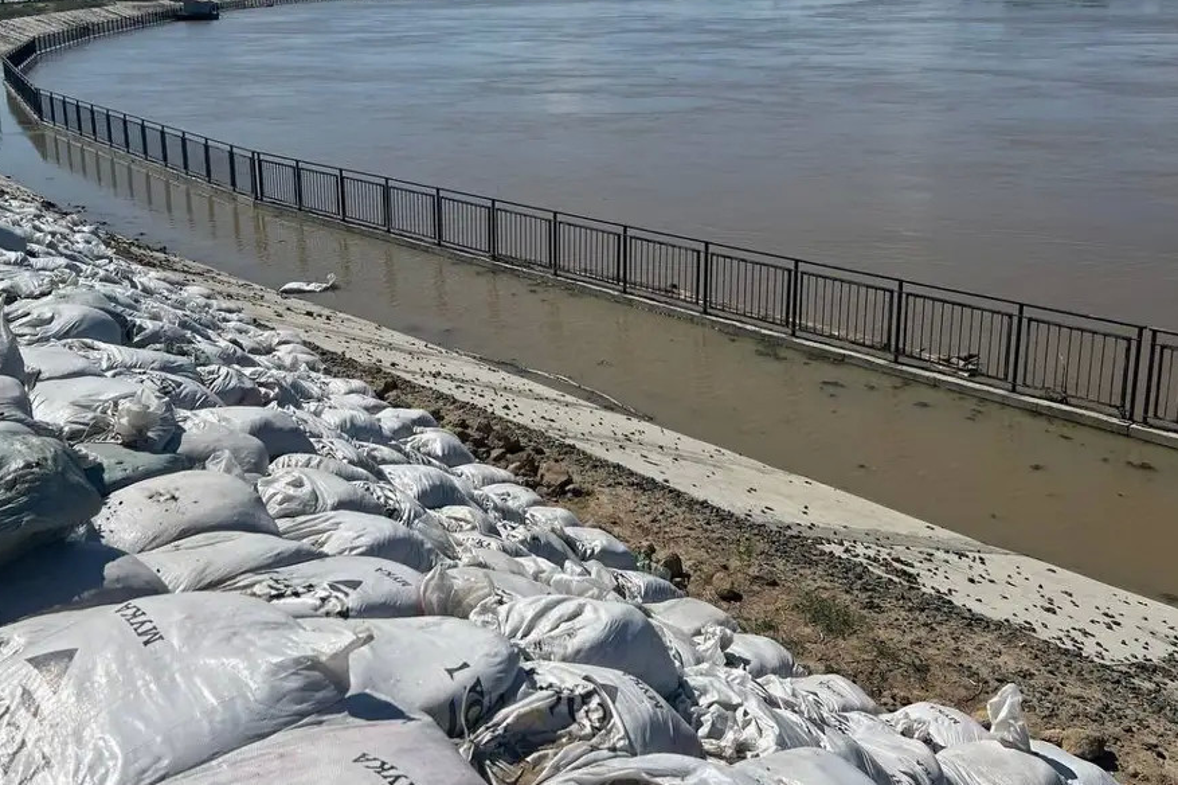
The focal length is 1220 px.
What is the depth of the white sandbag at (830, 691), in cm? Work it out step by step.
Edges: (791, 680), (880, 710)
Real size ~ 36.3 cm
Apparent size = sqrt((880 - 791)**2 + (710 - 680)**2) = 94 px
Depth = focal length * real size / apparent size = 1220 * 36.3 / 94 = 471.1 cm
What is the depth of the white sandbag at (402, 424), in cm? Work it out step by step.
Edges: (381, 428), (428, 412)
Real size ~ 30.3 cm
Apparent size = sqrt((428 - 381)**2 + (428 - 412)**2) = 50 px
Depth = focal length * real size / apparent size = 1220 * 30.3 / 50 = 739.3 cm
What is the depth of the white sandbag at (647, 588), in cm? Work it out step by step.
Edges: (614, 580), (685, 596)
Real size ~ 33.8 cm
Apparent size = sqrt((685 - 614)**2 + (596 - 580)**2) = 73 px
Depth = focal length * real size / apparent size = 1220 * 33.8 / 73 = 564.9 cm
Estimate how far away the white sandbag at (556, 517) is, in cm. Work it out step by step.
Edges: (523, 514), (582, 523)
Real size ~ 31.1 cm
Apparent size = sqrt((582 - 523)**2 + (523 - 514)**2) = 60 px
Depth = focal length * real size / apparent size = 1220 * 31.1 / 60 = 632.4 cm
